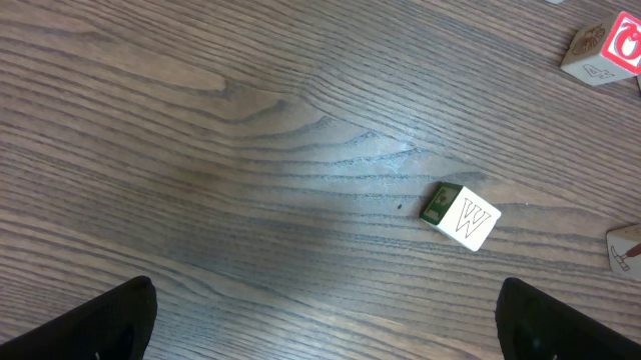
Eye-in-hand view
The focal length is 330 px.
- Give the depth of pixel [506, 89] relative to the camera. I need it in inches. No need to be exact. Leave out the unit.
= 9
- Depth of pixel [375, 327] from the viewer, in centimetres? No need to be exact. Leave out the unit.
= 23
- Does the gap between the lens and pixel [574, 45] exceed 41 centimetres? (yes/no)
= No.
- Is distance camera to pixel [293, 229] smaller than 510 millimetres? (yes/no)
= Yes.
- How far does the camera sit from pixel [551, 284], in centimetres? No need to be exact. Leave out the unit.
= 24
